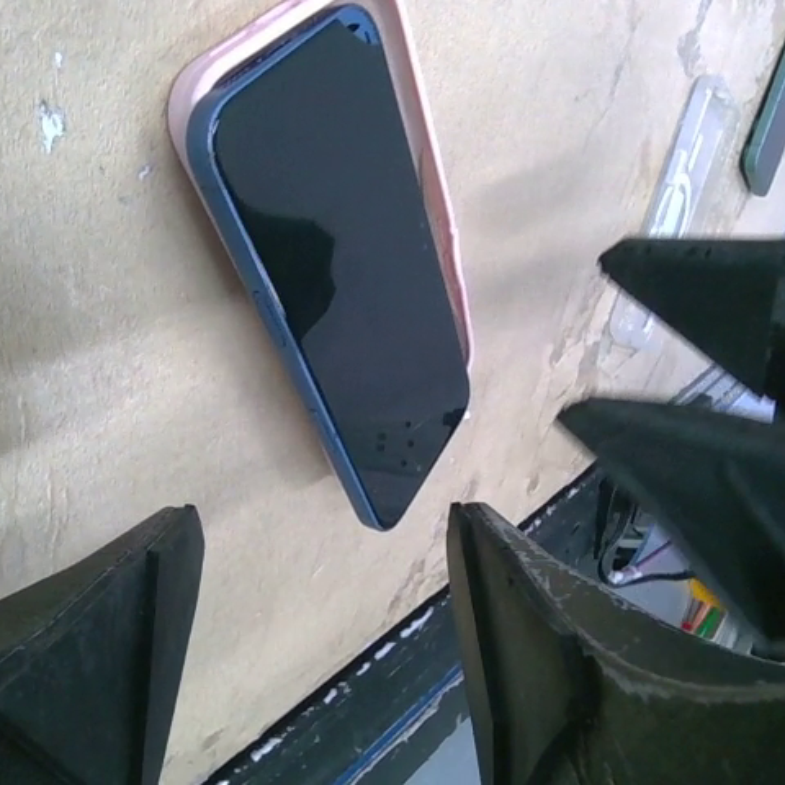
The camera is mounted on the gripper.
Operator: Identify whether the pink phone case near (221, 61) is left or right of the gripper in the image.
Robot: Easy: left.
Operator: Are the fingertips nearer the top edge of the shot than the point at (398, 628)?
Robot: Yep.
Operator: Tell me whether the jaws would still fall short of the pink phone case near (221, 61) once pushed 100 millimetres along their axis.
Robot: nope
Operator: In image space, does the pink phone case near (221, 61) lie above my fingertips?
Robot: Yep.
